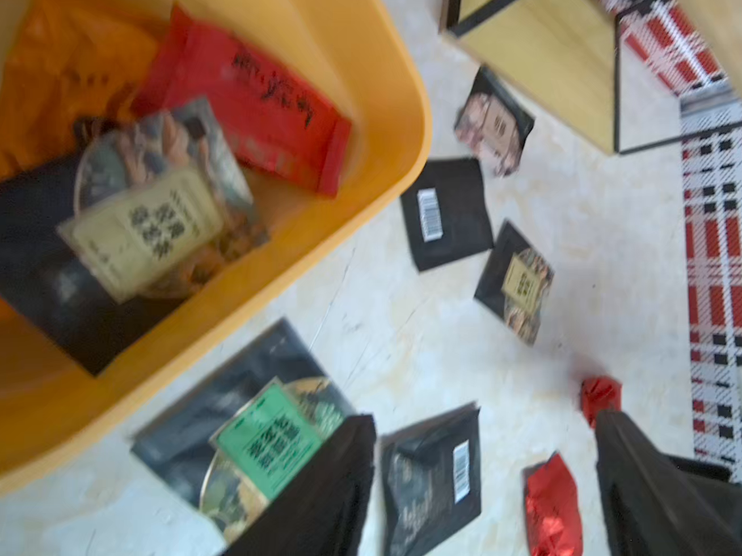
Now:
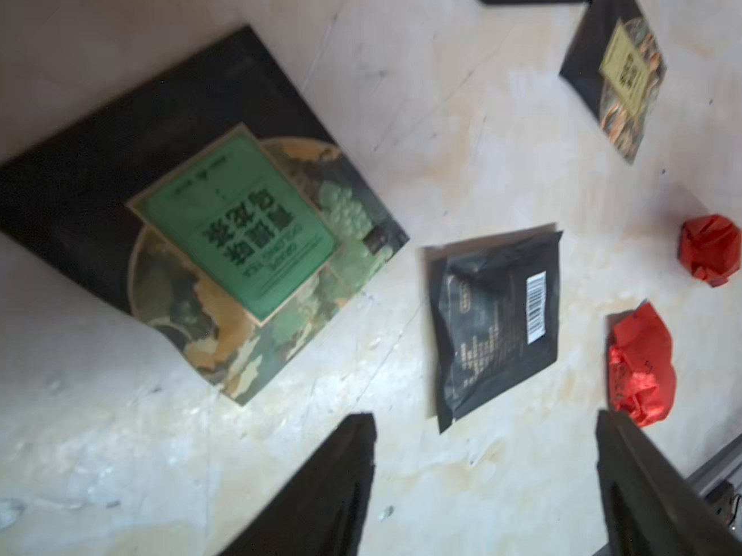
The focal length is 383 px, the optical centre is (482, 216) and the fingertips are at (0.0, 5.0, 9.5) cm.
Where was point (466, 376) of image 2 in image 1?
[407, 534]
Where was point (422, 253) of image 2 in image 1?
[378, 441]
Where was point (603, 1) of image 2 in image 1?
[502, 245]
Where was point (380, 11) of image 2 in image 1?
[358, 291]
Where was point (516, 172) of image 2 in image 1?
[444, 370]
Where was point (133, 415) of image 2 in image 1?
out of view
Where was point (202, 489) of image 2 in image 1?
out of view
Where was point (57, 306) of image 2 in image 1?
[159, 510]
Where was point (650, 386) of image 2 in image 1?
[558, 530]
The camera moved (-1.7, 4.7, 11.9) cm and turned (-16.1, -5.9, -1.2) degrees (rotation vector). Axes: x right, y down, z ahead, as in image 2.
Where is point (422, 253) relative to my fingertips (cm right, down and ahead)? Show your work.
In image 1: (378, 441)
Lens distortion: small, but non-square pixels can throw off triangulation
Depth ≈ 17.4 cm
Right of the camera = (x - centre x) * depth / focal length = (422 - 482) * 17.4 / 383 = -2.7 cm
Down from the camera = (y - centre y) * depth / focal length = (253 - 216) * 17.4 / 383 = 1.7 cm
From the fingertips = (right, down, depth) - fingertips = (-2.7, 1.7, 17.4) - (0.0, 5.0, 9.5) = (-2.7, -3.3, 7.9) cm
Is that point where the fingertips would close? no
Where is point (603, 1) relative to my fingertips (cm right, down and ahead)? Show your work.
In image 1: (502, 245)
Lens distortion: small, but non-square pixels can throw off triangulation
Depth ≈ 22.7 cm
Right of the camera ≈ 7.2 cm
Down from the camera ≈ -12.0 cm
From the fingertips = (right, down, depth) - fingertips = (7.2, -12.0, 22.7) - (0.0, 5.0, 9.5) = (7.2, -17.0, 13.2) cm
Is that point where the fingertips would close? no
